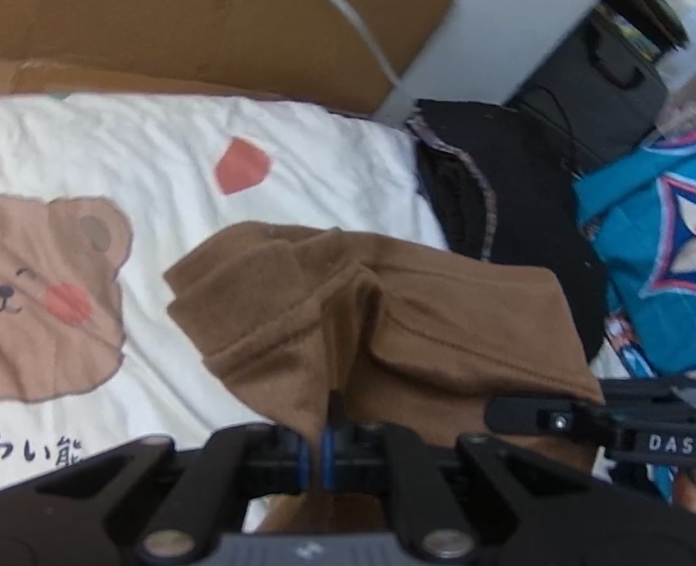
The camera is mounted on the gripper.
**Relative to the camera, is the spot at (399, 187) nearer than the spot at (182, 527)? True or false?**
False

**How much further from the camera does the spot at (407, 155) appear to be than the spot at (30, 45)?**
Just about 7.0 inches.

**Find out if the spot at (174, 563) is farther than 1 inch from the camera
True or false?**
True

**Not the pixel distance, the real one: how far is the spot at (399, 187) from the spot at (645, 236)?**
That's roughly 13.2 inches.

